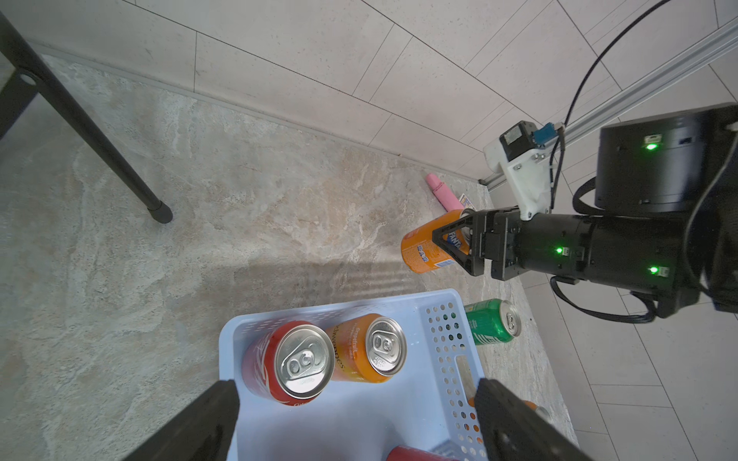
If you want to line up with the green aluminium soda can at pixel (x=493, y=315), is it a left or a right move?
right
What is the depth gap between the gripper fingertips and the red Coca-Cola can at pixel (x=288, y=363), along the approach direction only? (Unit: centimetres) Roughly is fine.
8 centimetres
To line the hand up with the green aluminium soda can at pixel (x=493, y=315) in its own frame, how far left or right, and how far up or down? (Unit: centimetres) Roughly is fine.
right by 20 centimetres and down by 18 centimetres
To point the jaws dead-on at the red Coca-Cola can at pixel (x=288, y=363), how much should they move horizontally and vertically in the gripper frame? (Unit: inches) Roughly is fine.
left by 2 inches and down by 3 inches
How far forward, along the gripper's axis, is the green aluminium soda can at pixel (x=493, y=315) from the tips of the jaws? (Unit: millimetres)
237 millimetres
